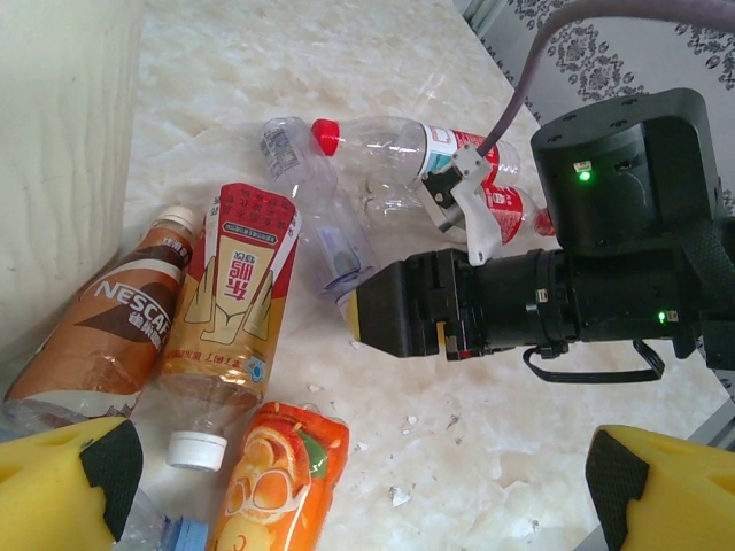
Say whether the orange bottle @ (270,476) appears up or down from the brown Nescafe bottle @ (126,310) in the image.
A. up
B. down
B.
Compared to the orange bottle @ (270,476), does the brown Nescafe bottle @ (126,310) lie to the left or the right in this wrist-camera image?
A. right
B. left
B.
fingertips past the red-and-yellow-labelled bottle @ (236,287) after moving the gripper 40 cm forward?
A. No
B. Yes
B.
State which way the red-and-yellow-labelled bottle @ (236,287) must move sideways for it to be horizontally centred in the photo.
A. right
B. left
A.
